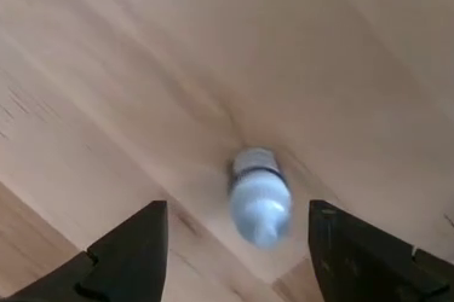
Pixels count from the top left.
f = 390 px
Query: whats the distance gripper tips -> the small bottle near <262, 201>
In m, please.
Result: 0.007 m
